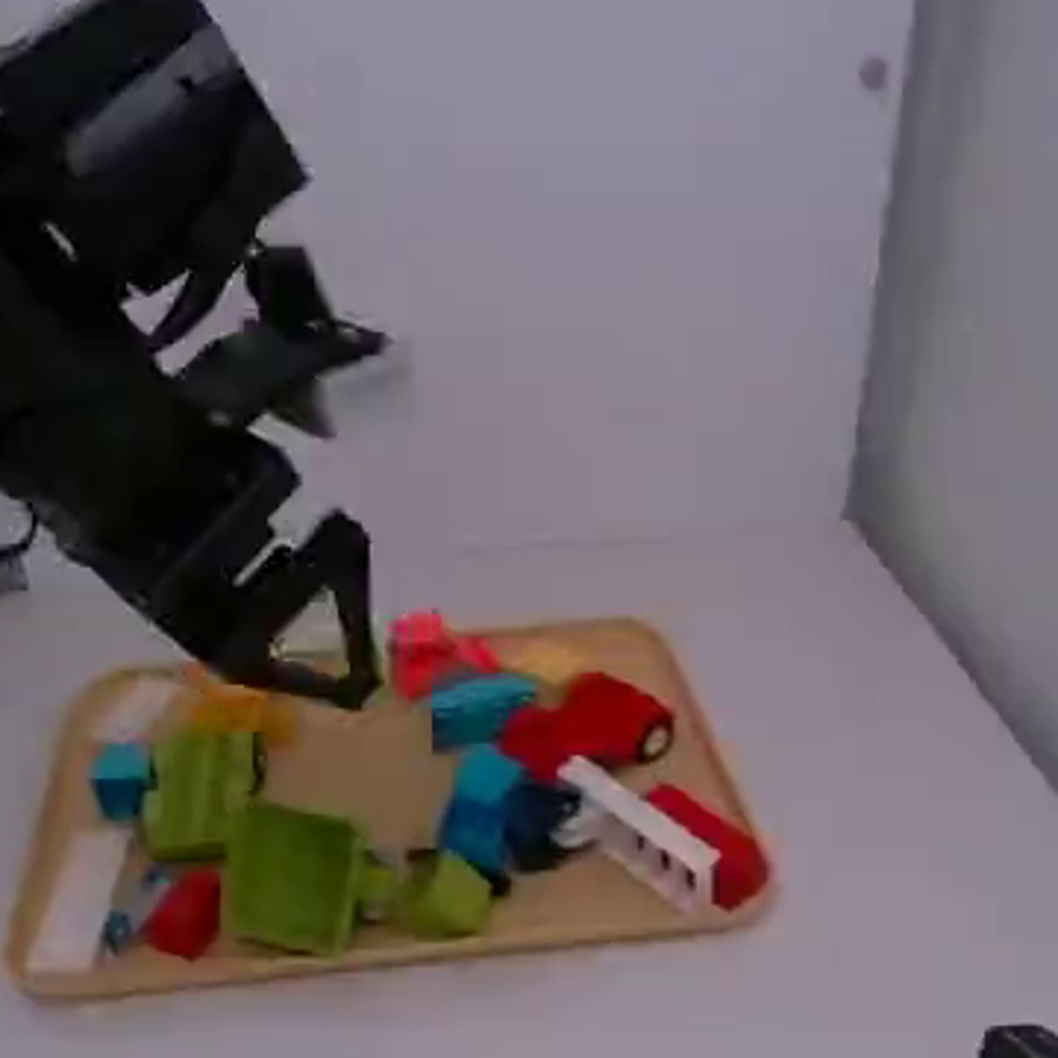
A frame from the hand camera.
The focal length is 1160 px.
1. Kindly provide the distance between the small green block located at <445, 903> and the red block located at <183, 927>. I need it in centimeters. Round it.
13 cm
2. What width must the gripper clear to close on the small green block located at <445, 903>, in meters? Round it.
0.04 m
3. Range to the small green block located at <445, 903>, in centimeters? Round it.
54 cm
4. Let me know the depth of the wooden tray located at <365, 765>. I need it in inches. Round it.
26 in
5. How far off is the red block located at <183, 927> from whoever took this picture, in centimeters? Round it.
55 cm
